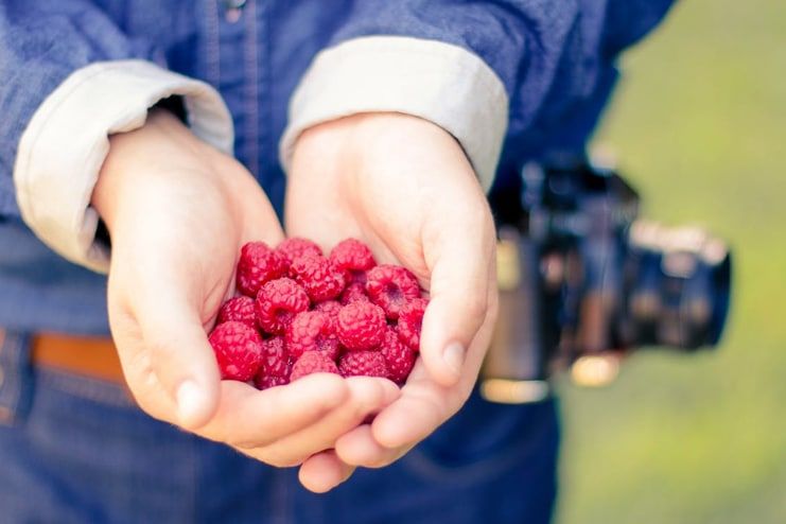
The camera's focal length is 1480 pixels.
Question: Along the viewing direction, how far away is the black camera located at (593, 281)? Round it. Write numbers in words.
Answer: seventy centimetres

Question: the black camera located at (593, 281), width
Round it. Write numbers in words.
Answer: eleven centimetres

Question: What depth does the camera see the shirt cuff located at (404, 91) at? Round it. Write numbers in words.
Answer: fifty-nine centimetres

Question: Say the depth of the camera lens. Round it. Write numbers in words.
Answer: seventy-one centimetres

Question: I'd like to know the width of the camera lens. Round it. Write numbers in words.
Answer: six centimetres

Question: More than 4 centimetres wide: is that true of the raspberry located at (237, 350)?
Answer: nope

